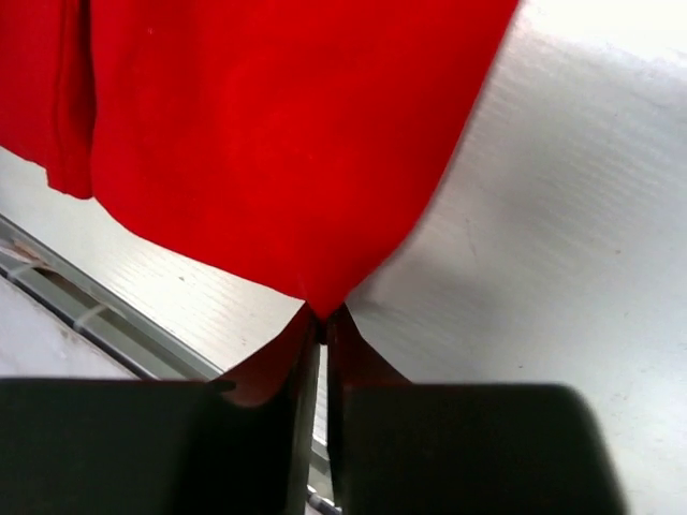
Which of pixel (493, 191) and pixel (19, 30) is at the greater distance from the camera? Answer in a sentence.

Of pixel (493, 191) and pixel (19, 30), the one with the larger depth is pixel (19, 30).

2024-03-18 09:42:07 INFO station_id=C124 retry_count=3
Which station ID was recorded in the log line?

The recorded station ID is C124.

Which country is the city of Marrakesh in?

Marrakesh is in Morocco.

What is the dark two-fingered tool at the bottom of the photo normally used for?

Gripping and picking up objects.

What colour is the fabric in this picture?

The fabric is bright red.

What distance is the cloth at (290, 140) from the camera at? Answer in a sentence.

Measured from the camera, the cloth at (290, 140) is 0.122 meters away.

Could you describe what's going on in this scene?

A dark two-fingered gripper reaches in from the bottom and appears to be pinching the corner of a piece of red fabric. The fabric is over a pale, slightly shiny surface with small specks and faint marks. A grey rail-like edge runs along the lower left.

